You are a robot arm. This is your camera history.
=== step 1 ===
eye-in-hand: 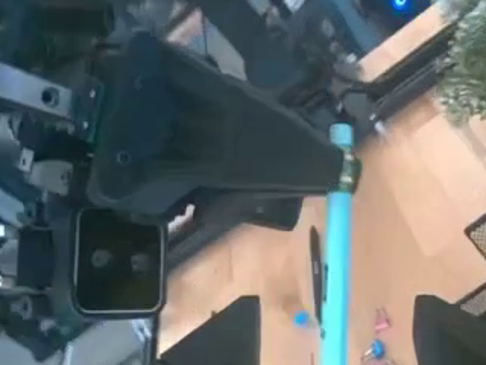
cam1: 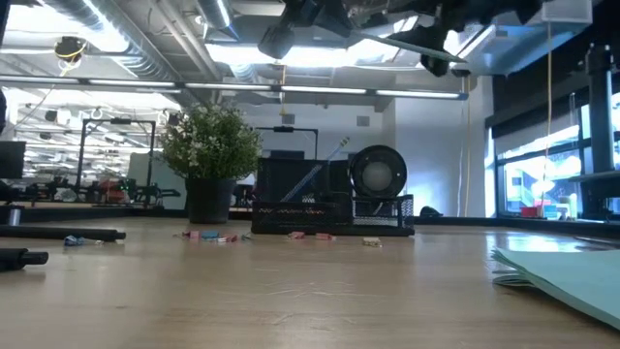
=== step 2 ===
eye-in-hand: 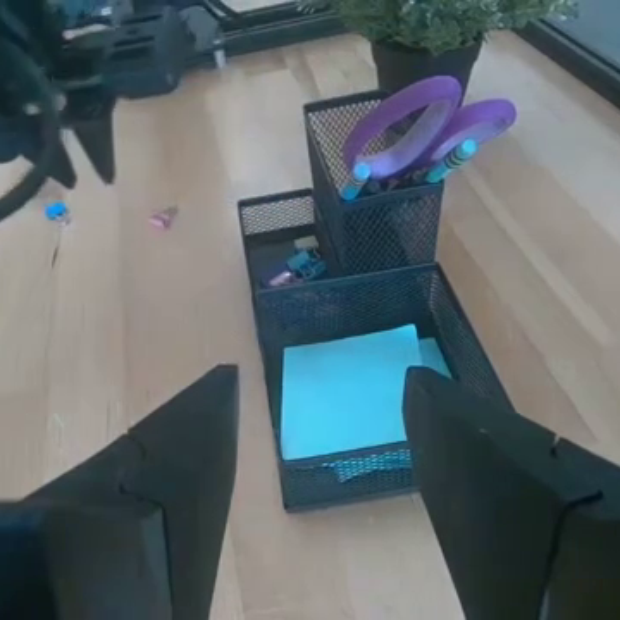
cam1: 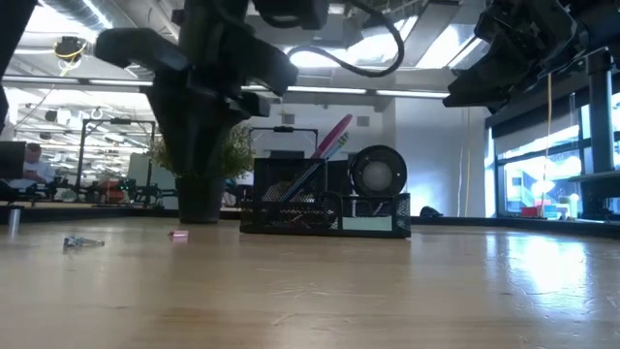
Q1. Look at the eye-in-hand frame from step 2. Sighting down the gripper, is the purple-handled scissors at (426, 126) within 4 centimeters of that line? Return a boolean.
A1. False

